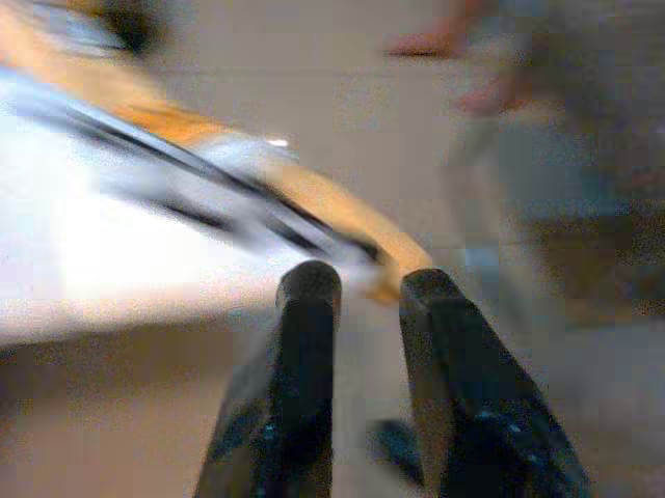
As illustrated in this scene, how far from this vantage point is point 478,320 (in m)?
0.077

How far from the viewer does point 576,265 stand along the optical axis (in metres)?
0.886

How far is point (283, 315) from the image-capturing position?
3.06 inches

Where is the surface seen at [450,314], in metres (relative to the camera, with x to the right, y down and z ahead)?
(0.020, 0.011, 0.077)

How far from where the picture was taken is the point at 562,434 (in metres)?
0.063

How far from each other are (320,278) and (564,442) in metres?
0.058

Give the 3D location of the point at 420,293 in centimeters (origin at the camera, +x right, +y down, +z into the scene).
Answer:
(1.7, 0.9, 8.8)

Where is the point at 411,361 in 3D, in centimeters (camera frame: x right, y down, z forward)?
(1.5, 2.3, 8.9)

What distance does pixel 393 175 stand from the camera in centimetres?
89.3

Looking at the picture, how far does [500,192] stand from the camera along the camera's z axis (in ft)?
3.056

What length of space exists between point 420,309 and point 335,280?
0.086 ft

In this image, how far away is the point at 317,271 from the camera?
0.103m

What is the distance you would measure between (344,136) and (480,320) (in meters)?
0.882

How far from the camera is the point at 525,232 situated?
0.895 metres

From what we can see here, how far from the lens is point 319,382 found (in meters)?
0.063

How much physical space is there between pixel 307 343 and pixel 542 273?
0.899m
